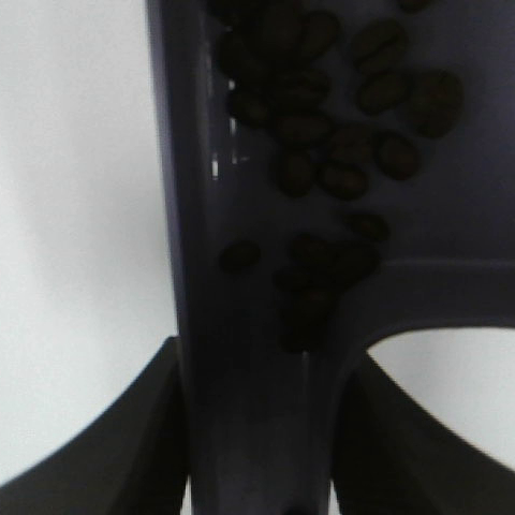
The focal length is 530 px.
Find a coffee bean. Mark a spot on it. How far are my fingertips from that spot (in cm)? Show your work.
Where the fingertips would meet: pixel (256, 373), depth: about 12.1 cm
Coffee bean: pixel (381, 45), depth: about 11.1 cm
Ahead = object depth - fingertip depth = 11.1 - 12.1 = -1.0 cm
Right of the fingertips: about 2.6 cm
Down from the fingertips: about -7.1 cm
Distance = sqrt(ahead^2 + right^2 + down^2) = sqrt((-1.0)^2 + 2.6^2 + (-7.1)^2) = 7.6 cm
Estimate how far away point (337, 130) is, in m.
0.115
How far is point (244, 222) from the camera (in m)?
0.120
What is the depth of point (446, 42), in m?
0.111
